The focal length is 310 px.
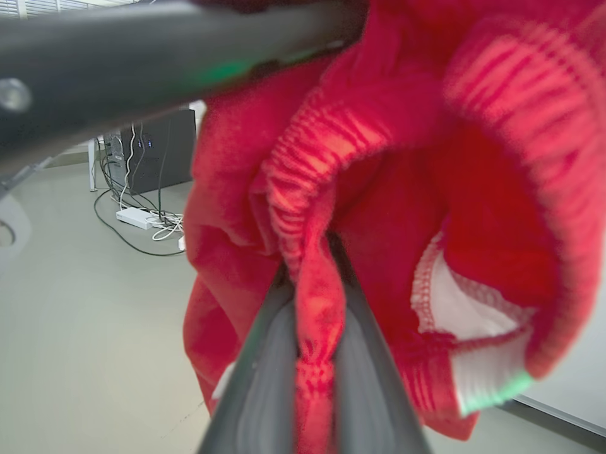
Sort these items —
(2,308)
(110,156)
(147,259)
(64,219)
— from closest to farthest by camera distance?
(2,308), (147,259), (64,219), (110,156)

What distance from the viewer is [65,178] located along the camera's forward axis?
6.858 feet

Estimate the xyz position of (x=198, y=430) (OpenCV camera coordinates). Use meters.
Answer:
(-0.208, 0.405, 0.615)

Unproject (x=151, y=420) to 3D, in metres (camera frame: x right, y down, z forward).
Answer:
(-0.307, 0.391, 0.627)

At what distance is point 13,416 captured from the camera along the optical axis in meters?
0.613

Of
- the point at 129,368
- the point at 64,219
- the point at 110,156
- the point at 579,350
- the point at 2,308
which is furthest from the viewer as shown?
the point at 110,156

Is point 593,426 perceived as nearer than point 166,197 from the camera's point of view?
Yes

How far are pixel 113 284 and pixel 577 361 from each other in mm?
1254

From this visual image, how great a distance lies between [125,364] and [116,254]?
0.601 meters

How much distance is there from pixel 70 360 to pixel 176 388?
285mm

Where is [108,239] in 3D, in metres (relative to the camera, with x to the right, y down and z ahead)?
(-0.826, 0.053, 1.337)

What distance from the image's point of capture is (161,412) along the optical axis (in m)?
0.644

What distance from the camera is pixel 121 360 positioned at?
2.497 feet

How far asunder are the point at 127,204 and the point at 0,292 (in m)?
0.785

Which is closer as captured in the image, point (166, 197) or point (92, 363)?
point (92, 363)

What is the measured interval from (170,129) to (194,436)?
175.1cm

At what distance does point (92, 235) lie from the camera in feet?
4.477

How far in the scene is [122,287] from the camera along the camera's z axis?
3.388 ft

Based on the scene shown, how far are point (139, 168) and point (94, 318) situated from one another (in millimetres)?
1149

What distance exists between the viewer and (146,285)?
105.0cm

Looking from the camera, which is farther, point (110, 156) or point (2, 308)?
point (110, 156)

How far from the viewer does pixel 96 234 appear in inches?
54.22

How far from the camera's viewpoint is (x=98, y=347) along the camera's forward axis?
79.2 cm
